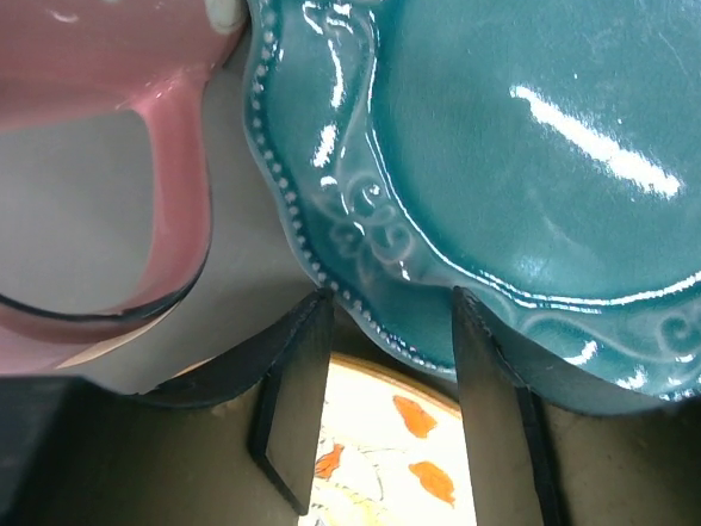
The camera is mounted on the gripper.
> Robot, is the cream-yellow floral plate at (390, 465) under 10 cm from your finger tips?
Yep.
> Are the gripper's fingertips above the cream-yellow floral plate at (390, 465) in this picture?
Yep.
